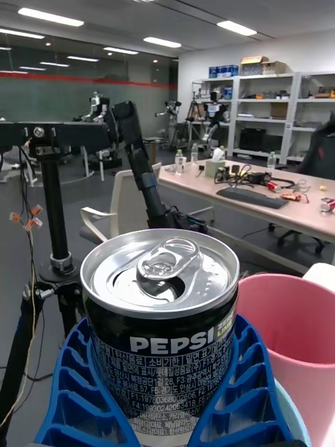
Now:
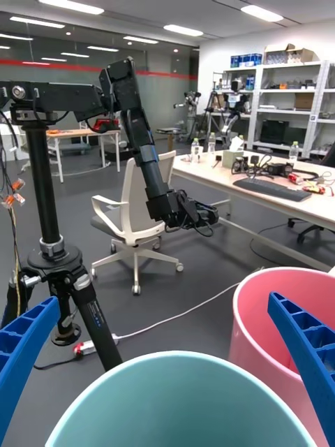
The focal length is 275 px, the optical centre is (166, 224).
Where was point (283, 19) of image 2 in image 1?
[256, 33]
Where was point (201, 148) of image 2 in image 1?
[185, 159]
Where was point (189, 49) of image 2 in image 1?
[168, 59]
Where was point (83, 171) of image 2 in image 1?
[66, 181]
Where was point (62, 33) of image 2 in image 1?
[42, 43]
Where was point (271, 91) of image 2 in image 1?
[248, 101]
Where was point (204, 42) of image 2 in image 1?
[183, 53]
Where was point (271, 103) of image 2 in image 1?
[248, 111]
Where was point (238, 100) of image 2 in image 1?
[217, 109]
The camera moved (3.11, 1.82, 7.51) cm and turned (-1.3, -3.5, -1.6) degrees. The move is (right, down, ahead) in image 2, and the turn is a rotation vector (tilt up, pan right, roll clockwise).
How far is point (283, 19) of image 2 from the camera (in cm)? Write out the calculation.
Match in image 1: (256, 33)
Lens distortion: small
With the camera's turn undone = (256, 33) rotated by (1.3, 3.5, 1.6) degrees = (282, 22)
Parallax in y = 22 − 19 = 3 px, too small to triangulate
Estimated depth ≈ 562.4 cm
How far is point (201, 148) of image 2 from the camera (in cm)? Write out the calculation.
Match in image 1: (185, 159)
Lens distortion: small
With the camera's turn undone = (185, 159) rotated by (1.3, 3.5, 1.6) degrees = (204, 153)
Parallax in y = 153 − 148 = 5 px, too small to triangulate
Estimated depth ≈ 248.8 cm
